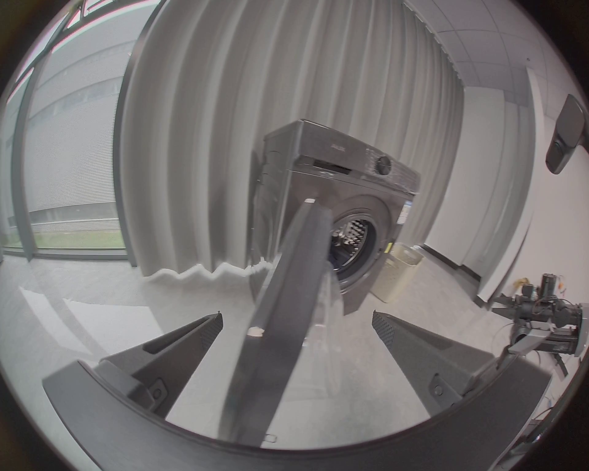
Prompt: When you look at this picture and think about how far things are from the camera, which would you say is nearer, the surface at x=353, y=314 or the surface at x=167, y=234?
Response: surface at x=167, y=234

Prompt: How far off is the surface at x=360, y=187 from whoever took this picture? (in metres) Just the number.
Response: 0.443

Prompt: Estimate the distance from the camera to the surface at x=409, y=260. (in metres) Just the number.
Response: 1.112

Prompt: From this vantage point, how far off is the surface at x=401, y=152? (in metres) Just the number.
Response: 1.104

